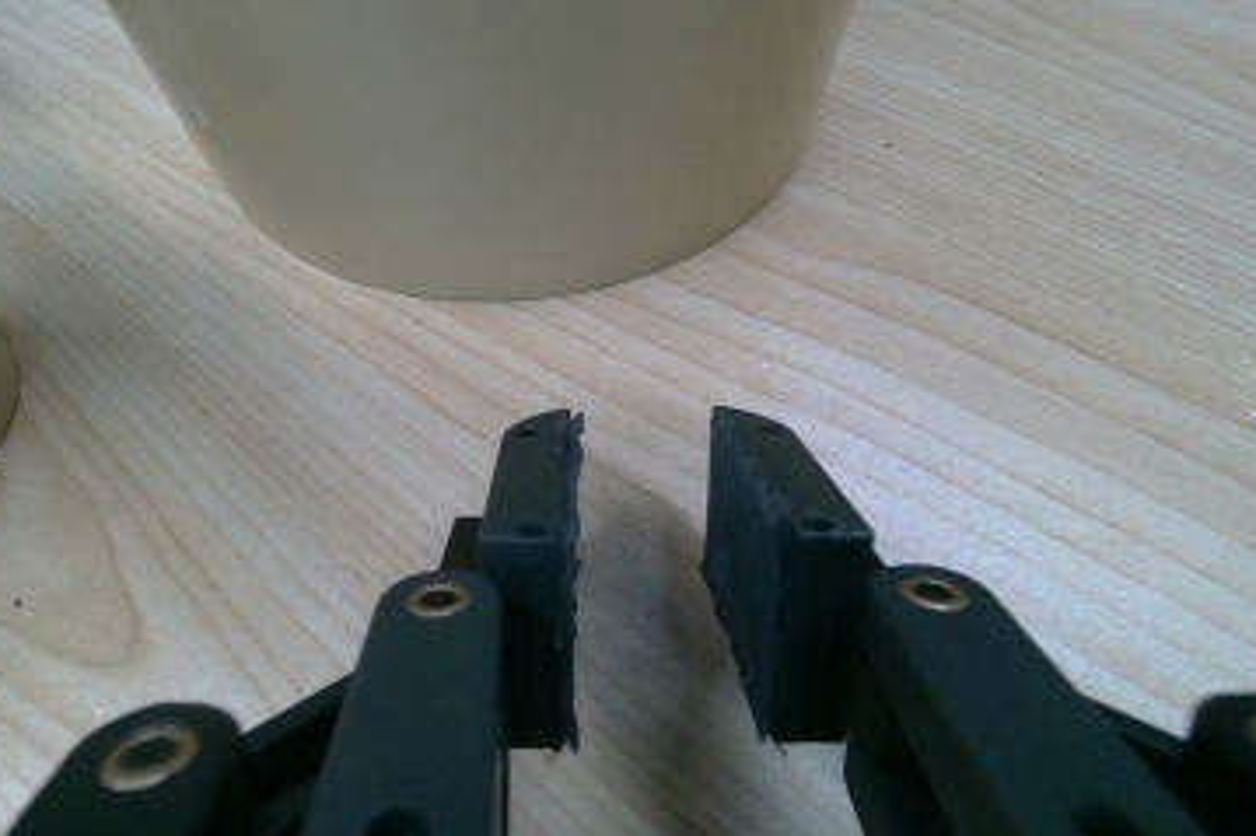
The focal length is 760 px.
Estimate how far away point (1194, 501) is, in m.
0.116
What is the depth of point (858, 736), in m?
0.071
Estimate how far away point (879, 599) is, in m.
0.066
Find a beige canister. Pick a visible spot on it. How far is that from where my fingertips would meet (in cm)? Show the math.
Where the fingertips would meet: at (639, 463), depth ~ 11.2 cm
Beige canister: at (491, 148), depth ~ 11.0 cm
Ahead = object depth - fingertip depth = 11.0 - 11.2 = -0.2 cm
Right of the fingertips ~ -2.2 cm
Down from the fingertips ~ -4.6 cm
Distance = sqrt(ahead**2 + right**2 + down**2) = sqrt((-0.2)**2 + (-2.2)**2 + (-4.6)**2) = 5.1 cm
